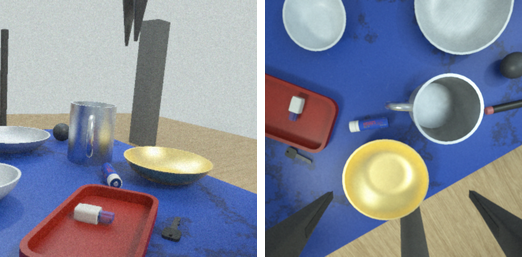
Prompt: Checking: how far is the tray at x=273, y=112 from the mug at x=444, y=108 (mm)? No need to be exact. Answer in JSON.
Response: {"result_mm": 294}

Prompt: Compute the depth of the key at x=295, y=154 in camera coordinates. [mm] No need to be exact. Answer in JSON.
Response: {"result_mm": 326}

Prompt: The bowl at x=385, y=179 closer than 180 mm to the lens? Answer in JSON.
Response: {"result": false}

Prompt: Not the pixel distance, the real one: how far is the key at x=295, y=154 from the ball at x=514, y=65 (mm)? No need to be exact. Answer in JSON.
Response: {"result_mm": 384}

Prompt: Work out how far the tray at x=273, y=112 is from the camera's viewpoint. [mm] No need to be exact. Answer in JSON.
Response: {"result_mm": 315}

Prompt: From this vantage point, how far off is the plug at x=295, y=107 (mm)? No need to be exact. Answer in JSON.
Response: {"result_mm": 298}

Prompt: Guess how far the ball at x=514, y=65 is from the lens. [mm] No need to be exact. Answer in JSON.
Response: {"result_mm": 260}

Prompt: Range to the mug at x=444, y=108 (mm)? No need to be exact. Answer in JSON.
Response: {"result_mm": 306}

